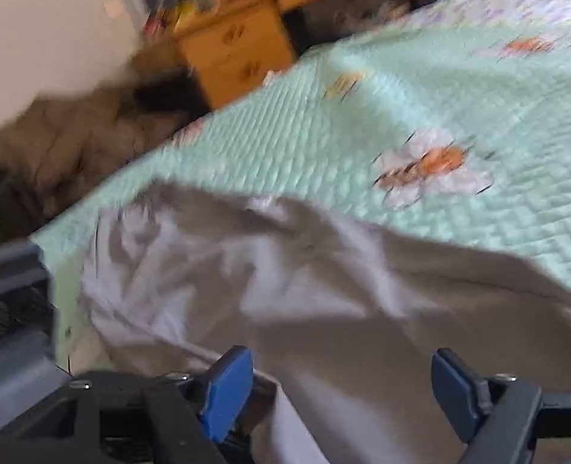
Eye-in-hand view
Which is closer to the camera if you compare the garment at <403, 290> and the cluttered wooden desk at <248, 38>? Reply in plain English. The garment is nearer.
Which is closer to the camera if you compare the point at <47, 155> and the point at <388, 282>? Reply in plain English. The point at <388, 282> is nearer.
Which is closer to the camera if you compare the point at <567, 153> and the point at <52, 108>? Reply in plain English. The point at <567, 153> is nearer.
